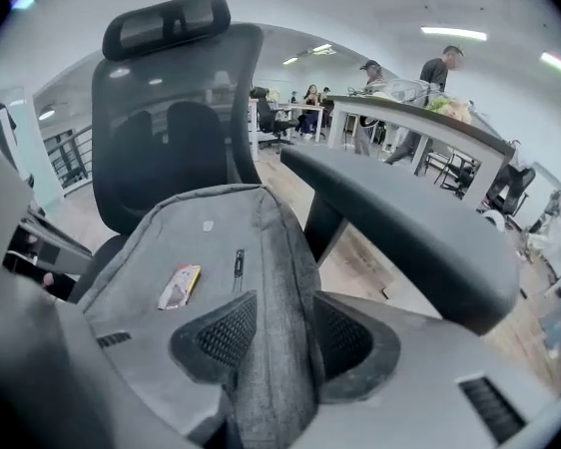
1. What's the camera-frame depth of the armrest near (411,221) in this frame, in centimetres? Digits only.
5.0
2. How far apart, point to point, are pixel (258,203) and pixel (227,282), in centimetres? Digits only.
15.1
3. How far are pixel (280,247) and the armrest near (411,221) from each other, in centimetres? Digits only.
16.8
